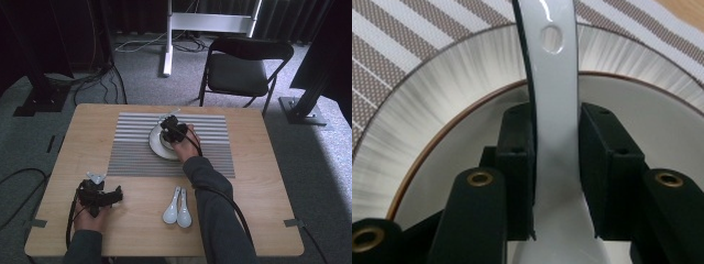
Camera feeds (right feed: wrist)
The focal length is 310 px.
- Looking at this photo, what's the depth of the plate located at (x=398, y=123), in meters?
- The plate located at (x=398, y=123) sits about 0.134 metres away.
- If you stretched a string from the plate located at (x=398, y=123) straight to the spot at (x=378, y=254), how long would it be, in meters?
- roughly 0.088 metres
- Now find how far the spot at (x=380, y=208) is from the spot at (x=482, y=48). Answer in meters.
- roughly 0.085 metres
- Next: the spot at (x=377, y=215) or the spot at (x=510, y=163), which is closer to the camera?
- Looks like the spot at (x=510, y=163).
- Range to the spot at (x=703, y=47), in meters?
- The depth is 0.210 metres.
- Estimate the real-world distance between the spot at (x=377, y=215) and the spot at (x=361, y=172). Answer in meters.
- My estimate is 0.018 metres.
